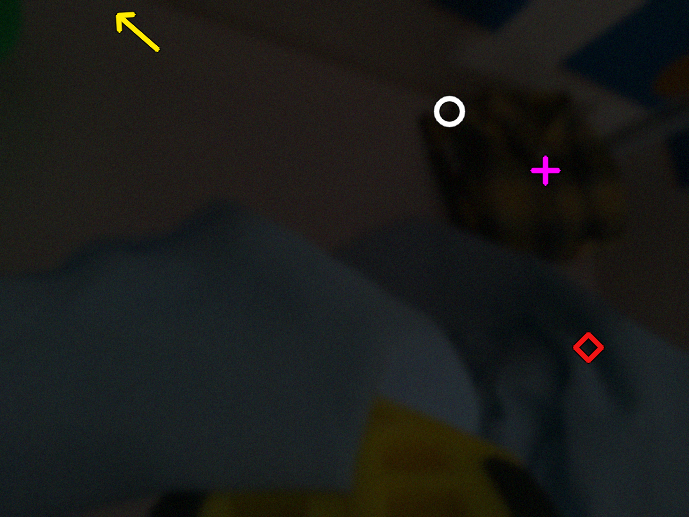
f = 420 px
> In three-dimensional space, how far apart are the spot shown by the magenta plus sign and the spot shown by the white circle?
163mm
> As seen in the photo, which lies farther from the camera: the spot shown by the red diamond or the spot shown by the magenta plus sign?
the spot shown by the magenta plus sign
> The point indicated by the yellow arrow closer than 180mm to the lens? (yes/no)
no
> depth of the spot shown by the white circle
593mm
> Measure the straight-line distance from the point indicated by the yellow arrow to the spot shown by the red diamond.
558mm
